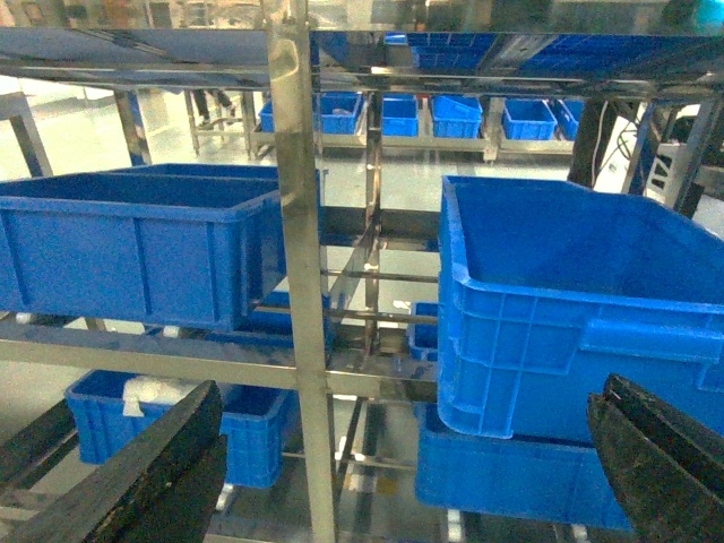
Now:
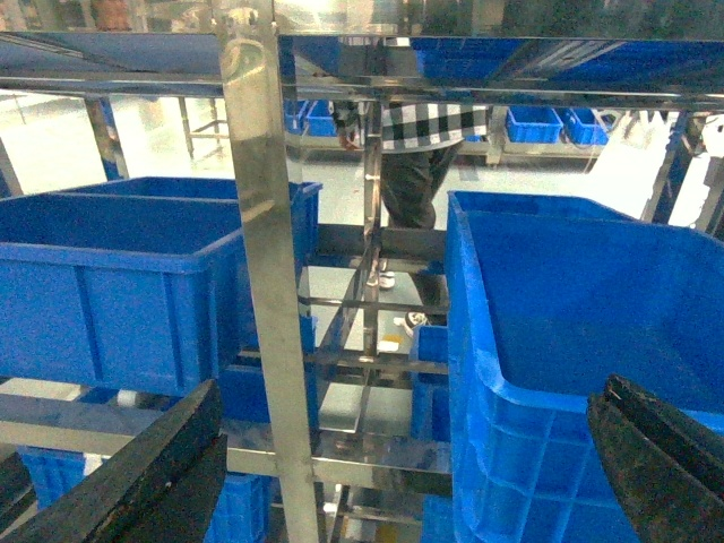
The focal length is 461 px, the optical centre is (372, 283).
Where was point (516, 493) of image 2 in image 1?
[481, 366]
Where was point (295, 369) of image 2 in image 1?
[315, 291]
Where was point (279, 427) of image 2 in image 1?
[300, 343]
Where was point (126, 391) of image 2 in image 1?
[170, 327]
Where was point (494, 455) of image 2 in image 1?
[465, 334]
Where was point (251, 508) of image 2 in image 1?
[268, 444]
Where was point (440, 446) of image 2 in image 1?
[429, 364]
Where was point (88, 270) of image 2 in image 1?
[143, 222]
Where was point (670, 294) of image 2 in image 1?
[628, 253]
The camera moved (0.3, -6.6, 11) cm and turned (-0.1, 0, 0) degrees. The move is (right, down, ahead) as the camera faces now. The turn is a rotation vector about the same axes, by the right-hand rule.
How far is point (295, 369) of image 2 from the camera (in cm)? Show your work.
Same point in image 1: (315, 291)
Lens distortion: small
With the camera's turn undone = (315, 291) rotated by (0.1, 0, 0) degrees = (315, 290)
Disparity in y = 290 - 369 = -79 px
Pixels from centre = 290 - 283 = 7 px
Depth = (focal length * move down - pixels from centre * move ahead) / disparity = (461 * (-6.6) - 7 * 11) / (-79) = (-3042.6 - 77) / (-79) = -3119.6 / (-79) = 39.5 cm
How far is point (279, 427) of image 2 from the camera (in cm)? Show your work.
Same point in image 1: (300, 343)
Lens distortion: small
With the camera's turn undone = (300, 343) rotated by (0.1, 0, 0) degrees = (300, 342)
Disparity in y = 342 - 427 = -85 px
Pixels from centre = 342 - 283 = 59 px
Depth = (focal length * move down - pixels from centre * move ahead) / disparity = (461 * (-6.6) - 59 * 11) / (-85) = (-3042.6 - 649) / (-85) = -3691.6 / (-85) = 43.4 cm
